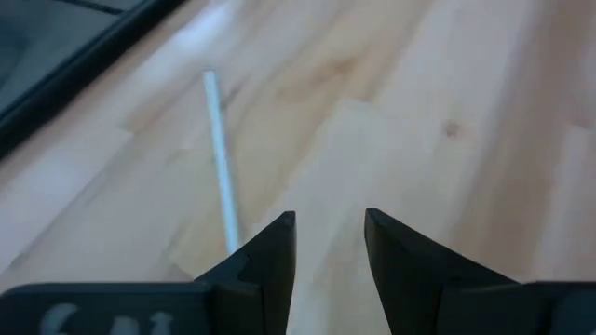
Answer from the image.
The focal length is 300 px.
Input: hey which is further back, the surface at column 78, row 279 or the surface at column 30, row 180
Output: surface at column 30, row 180
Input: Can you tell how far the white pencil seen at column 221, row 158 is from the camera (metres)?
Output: 0.207
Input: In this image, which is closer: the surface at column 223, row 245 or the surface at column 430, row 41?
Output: surface at column 223, row 245
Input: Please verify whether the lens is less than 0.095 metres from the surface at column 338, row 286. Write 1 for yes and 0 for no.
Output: 0
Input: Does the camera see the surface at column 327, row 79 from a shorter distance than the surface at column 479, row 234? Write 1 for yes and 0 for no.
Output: 0
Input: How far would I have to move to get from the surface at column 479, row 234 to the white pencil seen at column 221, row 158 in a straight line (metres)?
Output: 0.160
